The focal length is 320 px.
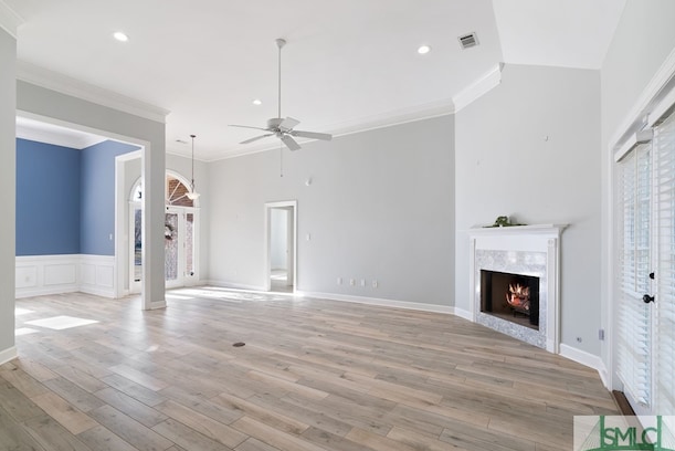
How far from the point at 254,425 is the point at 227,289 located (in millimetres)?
6165

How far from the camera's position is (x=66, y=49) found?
374 cm

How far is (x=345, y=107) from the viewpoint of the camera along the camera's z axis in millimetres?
5528

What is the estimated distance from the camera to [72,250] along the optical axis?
723cm

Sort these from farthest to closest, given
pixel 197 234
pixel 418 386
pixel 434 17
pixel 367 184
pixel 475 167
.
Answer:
pixel 197 234, pixel 367 184, pixel 475 167, pixel 434 17, pixel 418 386

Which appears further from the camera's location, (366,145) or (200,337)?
(366,145)

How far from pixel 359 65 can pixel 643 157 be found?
307 centimetres

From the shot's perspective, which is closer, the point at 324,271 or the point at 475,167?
the point at 475,167

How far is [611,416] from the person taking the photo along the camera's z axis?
2269mm

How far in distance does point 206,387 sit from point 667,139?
3510 millimetres

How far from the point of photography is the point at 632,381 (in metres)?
2.17

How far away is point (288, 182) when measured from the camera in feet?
23.8

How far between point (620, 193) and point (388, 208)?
3548 mm

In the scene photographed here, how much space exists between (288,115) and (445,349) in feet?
14.9

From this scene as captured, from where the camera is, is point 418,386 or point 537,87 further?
point 537,87

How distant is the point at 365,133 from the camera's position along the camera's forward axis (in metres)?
6.21

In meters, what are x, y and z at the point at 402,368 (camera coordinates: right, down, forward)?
(0.62, 1.36, 3.05)

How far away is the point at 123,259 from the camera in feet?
22.0

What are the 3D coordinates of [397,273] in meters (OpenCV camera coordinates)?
(1.07, 0.86, 5.79)

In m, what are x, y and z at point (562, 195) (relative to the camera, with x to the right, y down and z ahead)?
(2.42, -0.33, 3.49)

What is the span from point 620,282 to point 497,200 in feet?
6.51

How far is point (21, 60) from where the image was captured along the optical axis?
395cm

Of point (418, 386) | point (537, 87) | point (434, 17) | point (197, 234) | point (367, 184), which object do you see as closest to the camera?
point (418, 386)
